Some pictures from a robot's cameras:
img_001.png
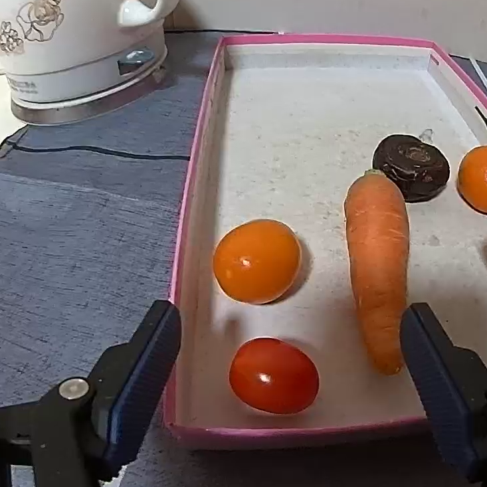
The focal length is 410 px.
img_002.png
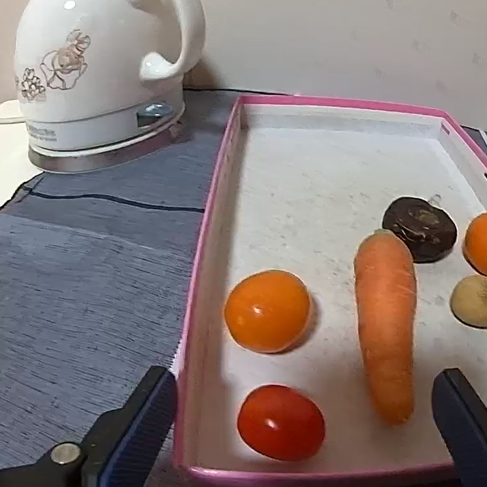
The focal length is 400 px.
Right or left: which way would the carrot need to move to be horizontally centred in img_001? left
